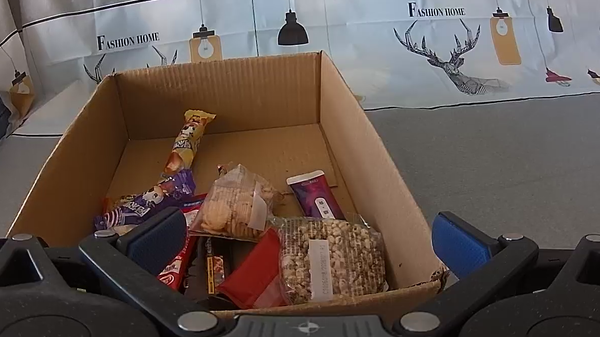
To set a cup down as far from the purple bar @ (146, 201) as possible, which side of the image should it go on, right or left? right
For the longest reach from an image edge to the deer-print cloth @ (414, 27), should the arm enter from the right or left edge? left
